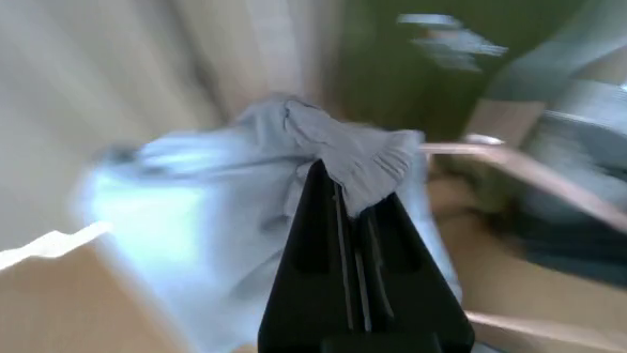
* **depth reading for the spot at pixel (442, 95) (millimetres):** 790
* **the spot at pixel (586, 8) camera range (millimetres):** 509
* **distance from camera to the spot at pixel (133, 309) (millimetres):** 1308
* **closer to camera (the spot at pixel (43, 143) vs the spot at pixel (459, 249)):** spot at pixel (43, 143)
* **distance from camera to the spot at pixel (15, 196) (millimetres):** 1090
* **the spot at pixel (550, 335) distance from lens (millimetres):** 1057
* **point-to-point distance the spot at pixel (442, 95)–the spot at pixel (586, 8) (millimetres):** 307
